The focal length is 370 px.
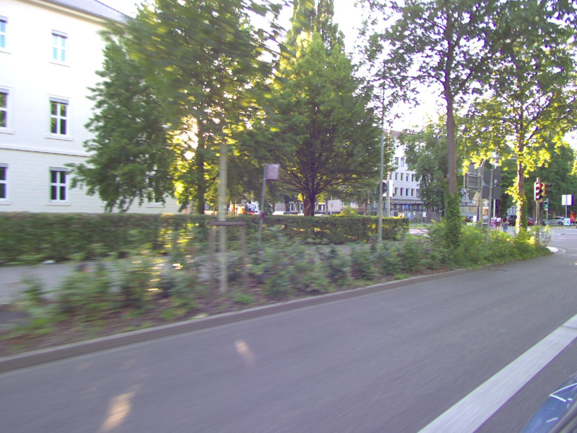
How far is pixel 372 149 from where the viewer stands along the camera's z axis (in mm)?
19823

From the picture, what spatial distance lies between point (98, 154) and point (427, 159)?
56.6 meters

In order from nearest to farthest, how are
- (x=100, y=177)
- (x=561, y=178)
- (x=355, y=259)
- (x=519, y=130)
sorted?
1. (x=355, y=259)
2. (x=100, y=177)
3. (x=519, y=130)
4. (x=561, y=178)

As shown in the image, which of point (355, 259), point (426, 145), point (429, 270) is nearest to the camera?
point (355, 259)

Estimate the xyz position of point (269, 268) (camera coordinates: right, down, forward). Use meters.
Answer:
(-0.38, 1.00, 7.38)

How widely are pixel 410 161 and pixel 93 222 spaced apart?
6417 cm

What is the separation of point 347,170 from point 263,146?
18.2 feet

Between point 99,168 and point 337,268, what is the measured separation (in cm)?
1057

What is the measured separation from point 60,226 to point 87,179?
18.2 ft

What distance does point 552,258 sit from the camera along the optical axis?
1383cm

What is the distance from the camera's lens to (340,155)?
742 inches

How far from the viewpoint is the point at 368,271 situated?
26.9ft

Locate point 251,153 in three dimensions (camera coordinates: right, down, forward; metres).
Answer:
(-1.36, -2.23, 13.36)

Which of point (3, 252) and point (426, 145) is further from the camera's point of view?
point (426, 145)

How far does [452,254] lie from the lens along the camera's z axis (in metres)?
11.0

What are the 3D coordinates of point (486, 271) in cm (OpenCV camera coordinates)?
(544, 145, 1043)

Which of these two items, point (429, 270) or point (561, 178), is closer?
point (429, 270)

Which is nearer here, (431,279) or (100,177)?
(431,279)

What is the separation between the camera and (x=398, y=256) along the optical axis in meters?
9.58

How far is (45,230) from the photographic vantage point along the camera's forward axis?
350 inches

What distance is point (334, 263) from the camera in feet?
30.4

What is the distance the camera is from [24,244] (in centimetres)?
857

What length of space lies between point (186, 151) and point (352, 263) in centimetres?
728
